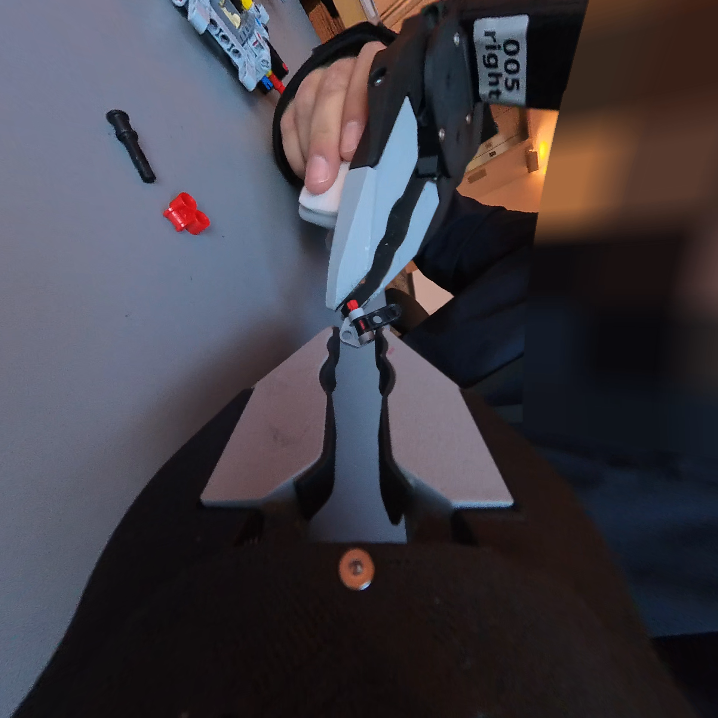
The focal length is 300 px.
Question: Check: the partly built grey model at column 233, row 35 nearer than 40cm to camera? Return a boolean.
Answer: True

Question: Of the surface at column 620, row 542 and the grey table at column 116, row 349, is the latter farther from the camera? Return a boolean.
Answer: False

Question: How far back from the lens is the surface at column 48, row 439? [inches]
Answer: 3.0in.

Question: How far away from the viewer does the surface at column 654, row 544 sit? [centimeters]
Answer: 22.0cm.

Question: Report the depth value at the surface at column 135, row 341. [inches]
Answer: 4.0in.

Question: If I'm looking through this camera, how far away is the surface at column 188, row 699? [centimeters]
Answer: 3.8cm.

